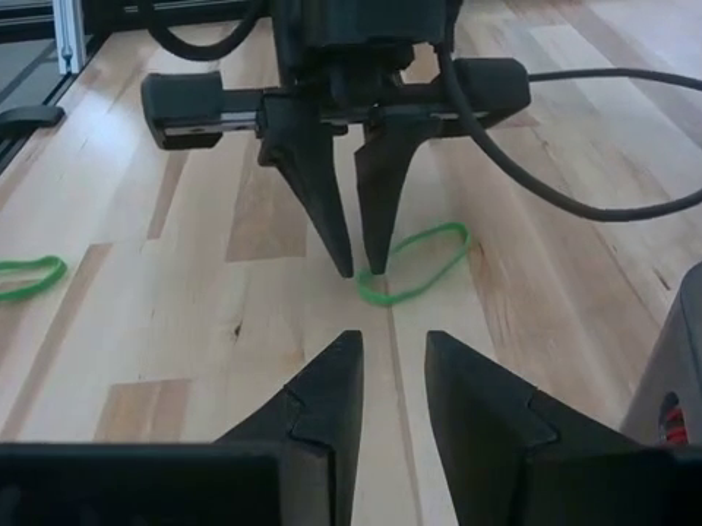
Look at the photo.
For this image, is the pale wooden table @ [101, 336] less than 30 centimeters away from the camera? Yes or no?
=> yes
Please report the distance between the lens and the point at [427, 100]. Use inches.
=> ~9.3 inches
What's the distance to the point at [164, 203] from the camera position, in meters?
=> ~0.315 meters
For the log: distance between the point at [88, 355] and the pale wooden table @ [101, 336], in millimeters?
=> ~11 millimeters
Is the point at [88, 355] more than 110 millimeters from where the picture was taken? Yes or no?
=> yes
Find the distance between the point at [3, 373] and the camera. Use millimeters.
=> ~229 millimeters
